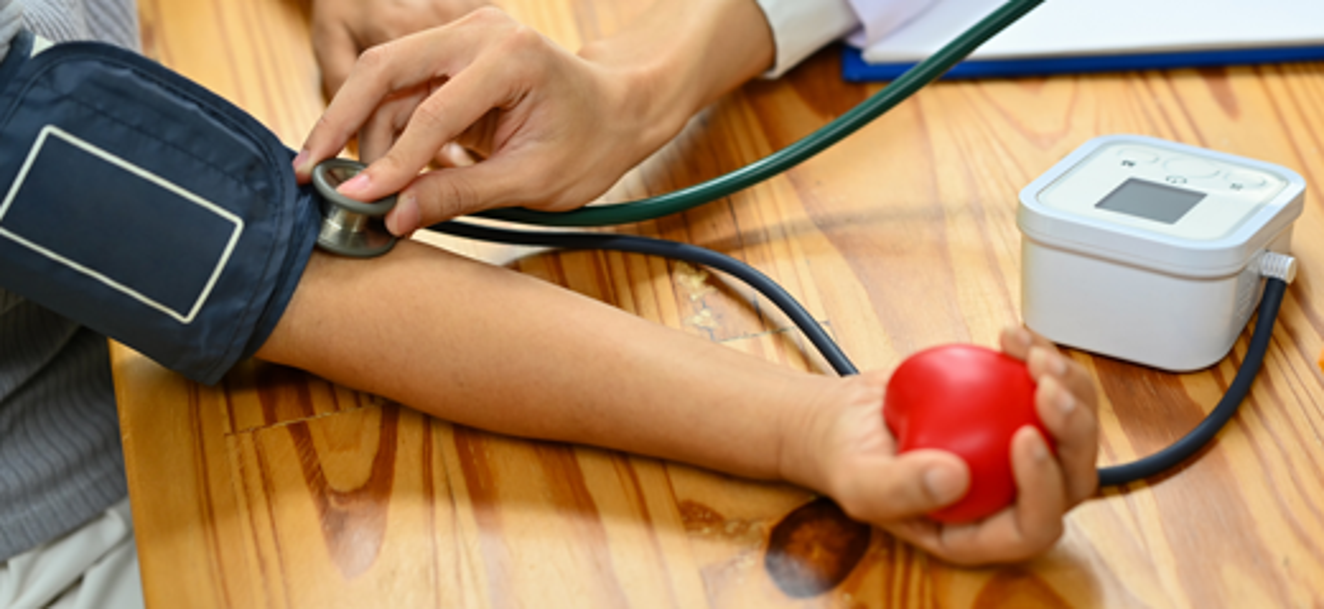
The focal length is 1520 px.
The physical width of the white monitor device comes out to 12.3 cm.
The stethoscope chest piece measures 4.7 cm across.
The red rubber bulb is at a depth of 55.0 cm.
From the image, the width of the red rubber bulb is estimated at 6.3 cm.
